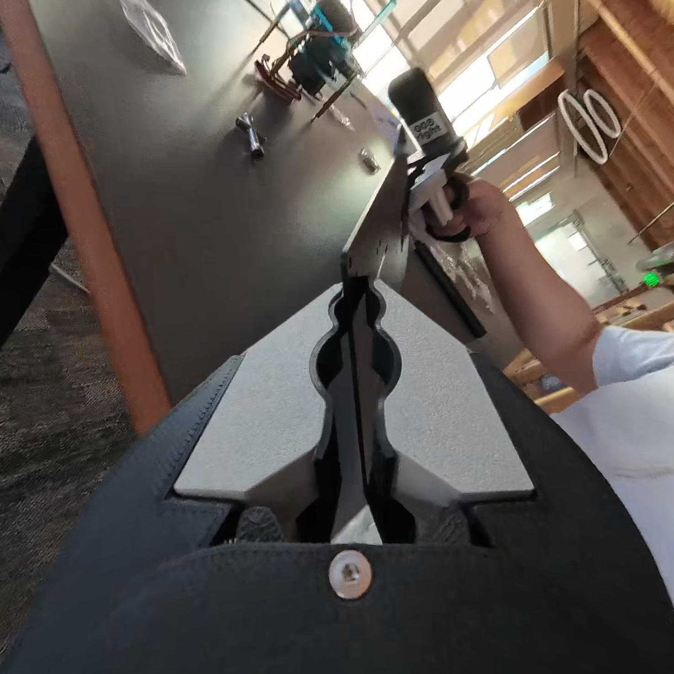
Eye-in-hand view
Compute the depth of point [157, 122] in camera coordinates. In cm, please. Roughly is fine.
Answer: 22 cm
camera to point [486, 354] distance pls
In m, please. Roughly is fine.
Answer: 0.50 m
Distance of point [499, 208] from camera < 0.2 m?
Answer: nope
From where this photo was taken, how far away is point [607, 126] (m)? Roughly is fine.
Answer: 3.77 m
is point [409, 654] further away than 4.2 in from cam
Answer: nope
